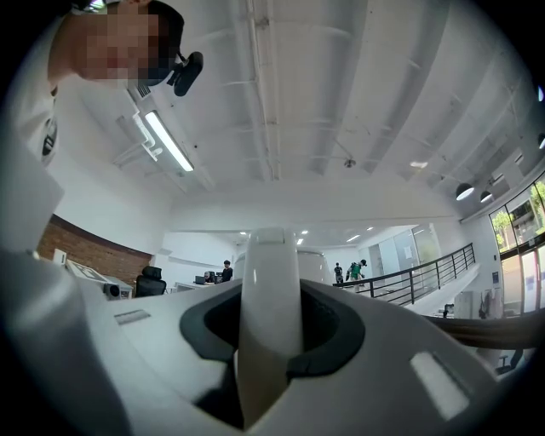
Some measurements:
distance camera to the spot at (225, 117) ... 175 cm
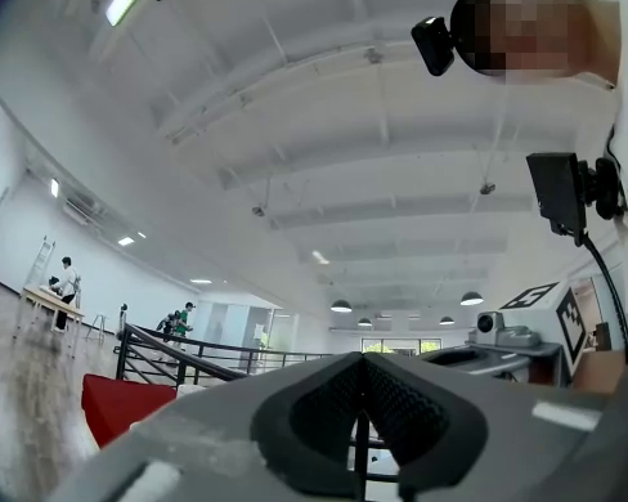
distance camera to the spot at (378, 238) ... 420 cm
